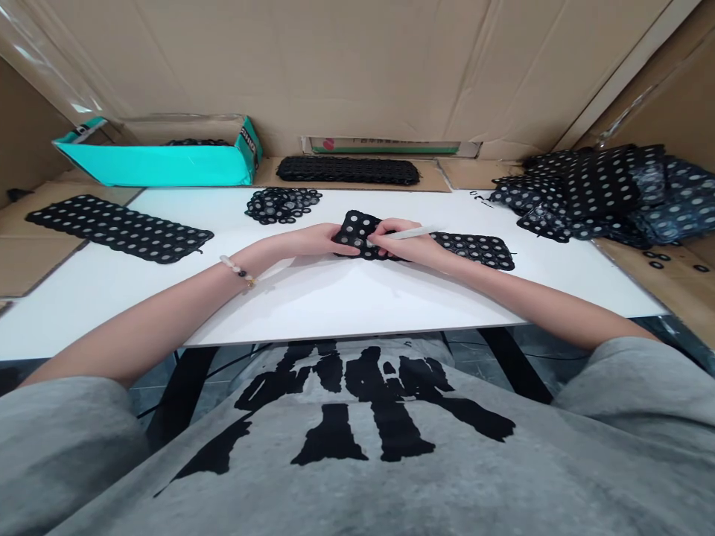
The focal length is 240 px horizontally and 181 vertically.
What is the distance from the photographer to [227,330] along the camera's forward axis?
300mm

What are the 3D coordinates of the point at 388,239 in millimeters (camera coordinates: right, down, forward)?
(45, -54, 339)

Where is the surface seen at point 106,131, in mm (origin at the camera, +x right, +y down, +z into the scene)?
(-507, -371, 505)

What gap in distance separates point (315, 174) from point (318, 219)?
0.16m

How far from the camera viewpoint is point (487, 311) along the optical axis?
0.32 metres

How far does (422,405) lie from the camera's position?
193 mm

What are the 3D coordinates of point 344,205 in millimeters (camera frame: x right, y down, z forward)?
(-26, -171, 489)

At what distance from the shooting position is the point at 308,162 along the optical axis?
544 millimetres

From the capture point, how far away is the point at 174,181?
0.49m

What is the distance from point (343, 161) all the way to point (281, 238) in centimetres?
36.7

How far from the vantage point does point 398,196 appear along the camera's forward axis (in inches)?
20.56

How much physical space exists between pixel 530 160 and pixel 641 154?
0.24 m

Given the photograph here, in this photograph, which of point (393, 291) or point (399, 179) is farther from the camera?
point (399, 179)

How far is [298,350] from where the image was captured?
0.35 m

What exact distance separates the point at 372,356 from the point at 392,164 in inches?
21.30

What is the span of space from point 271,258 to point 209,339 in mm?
144

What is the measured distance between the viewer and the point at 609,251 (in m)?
0.41

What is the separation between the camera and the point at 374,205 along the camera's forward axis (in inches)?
19.43

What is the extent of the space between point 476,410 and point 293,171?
0.59 meters
